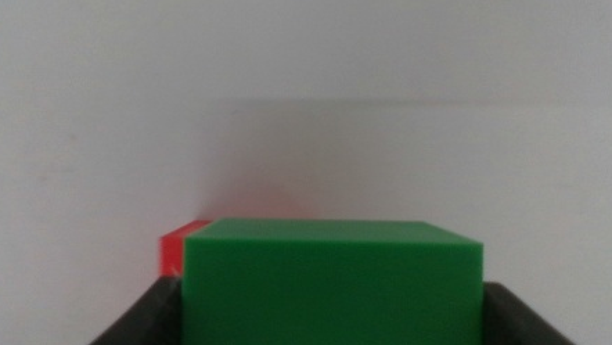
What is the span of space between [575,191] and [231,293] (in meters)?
0.170

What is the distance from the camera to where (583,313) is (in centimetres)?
23.9

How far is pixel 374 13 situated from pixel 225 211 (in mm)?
95

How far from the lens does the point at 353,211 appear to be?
240 millimetres

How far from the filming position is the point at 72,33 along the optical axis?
23.9cm

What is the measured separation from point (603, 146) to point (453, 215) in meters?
0.061

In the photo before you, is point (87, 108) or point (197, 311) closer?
point (197, 311)

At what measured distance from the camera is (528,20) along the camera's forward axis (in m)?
0.237

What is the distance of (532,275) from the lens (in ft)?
0.785

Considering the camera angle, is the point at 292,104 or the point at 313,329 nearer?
the point at 313,329

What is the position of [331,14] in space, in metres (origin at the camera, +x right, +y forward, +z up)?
(0.010, 0.238, 0.060)

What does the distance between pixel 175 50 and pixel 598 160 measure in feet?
0.541

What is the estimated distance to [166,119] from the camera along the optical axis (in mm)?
240

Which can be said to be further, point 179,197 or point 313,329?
point 179,197

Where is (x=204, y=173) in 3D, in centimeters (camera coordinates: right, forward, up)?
(-3.9, 24.1, -0.1)

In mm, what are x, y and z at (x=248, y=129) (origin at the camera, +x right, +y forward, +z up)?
(-22, 240, 17)

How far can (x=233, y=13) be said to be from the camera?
23.8cm

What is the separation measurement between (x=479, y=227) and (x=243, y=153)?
9.4 centimetres

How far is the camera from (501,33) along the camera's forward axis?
0.237 metres

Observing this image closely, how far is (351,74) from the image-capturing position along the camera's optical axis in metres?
0.239

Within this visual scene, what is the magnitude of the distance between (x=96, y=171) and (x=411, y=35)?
13.2 centimetres
